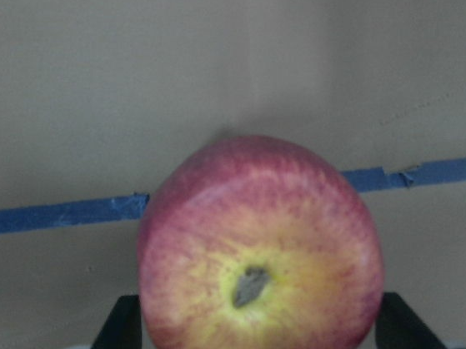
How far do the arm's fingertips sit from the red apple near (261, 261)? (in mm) Around 62 mm to the red apple near (261, 261).
